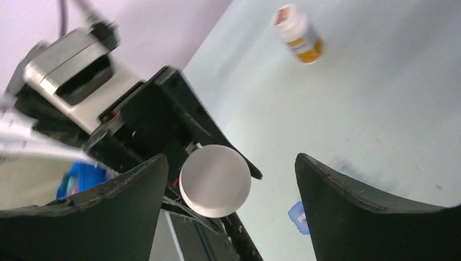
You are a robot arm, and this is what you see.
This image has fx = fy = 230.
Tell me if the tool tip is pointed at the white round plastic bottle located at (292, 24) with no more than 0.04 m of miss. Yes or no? No
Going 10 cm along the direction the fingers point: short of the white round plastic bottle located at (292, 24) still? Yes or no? Yes
